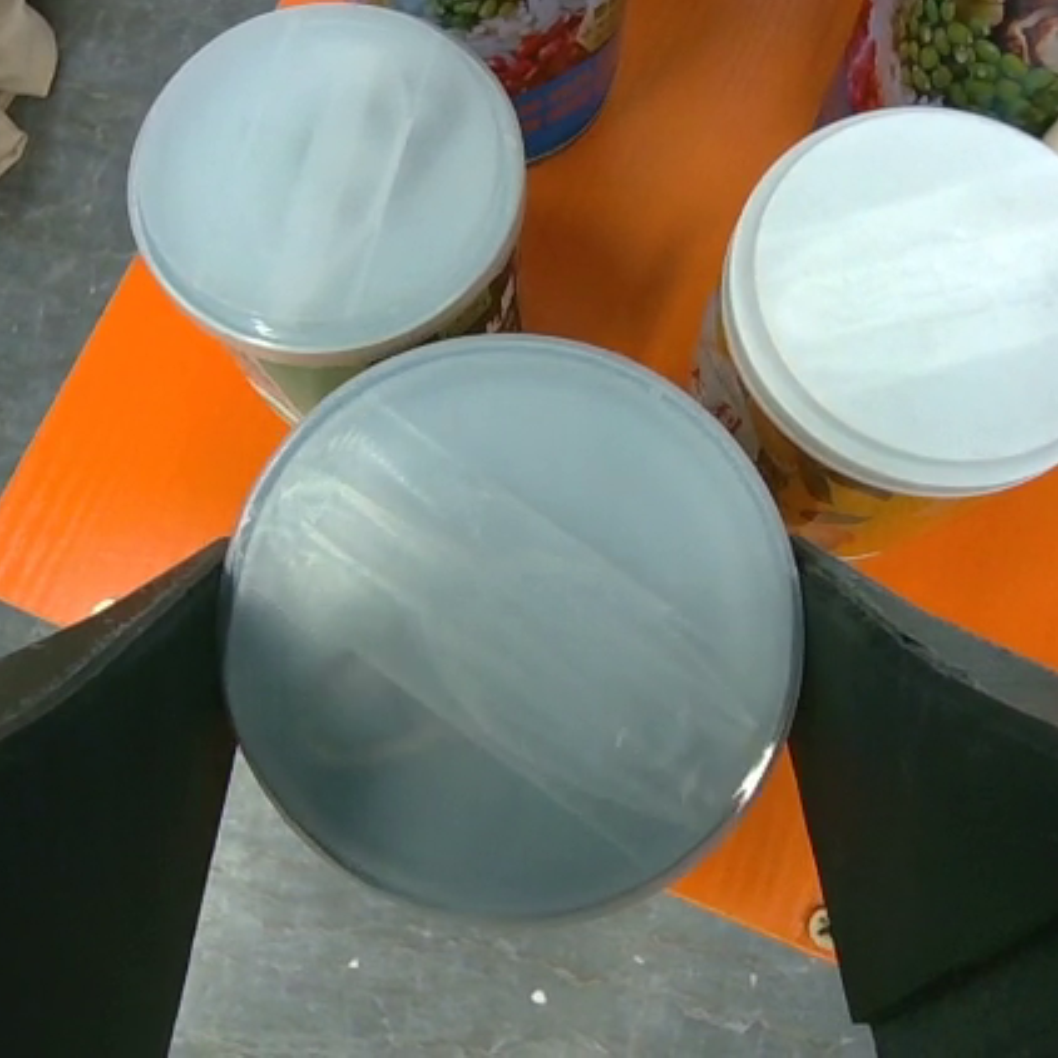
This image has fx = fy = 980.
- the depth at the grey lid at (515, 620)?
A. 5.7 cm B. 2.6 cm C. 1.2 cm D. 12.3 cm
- D
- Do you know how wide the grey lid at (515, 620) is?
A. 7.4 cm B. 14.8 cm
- A
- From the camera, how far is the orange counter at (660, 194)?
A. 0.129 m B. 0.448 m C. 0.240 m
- C
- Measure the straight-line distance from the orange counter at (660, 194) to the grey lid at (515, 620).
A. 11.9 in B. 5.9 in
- B
